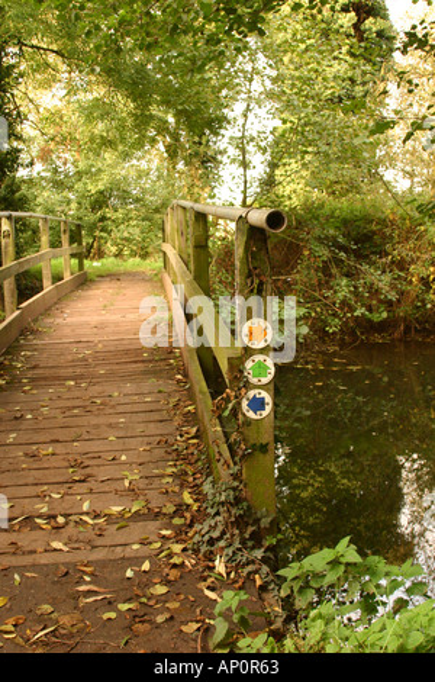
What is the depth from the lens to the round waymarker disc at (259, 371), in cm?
305.1
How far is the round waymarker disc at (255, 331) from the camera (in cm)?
304.5
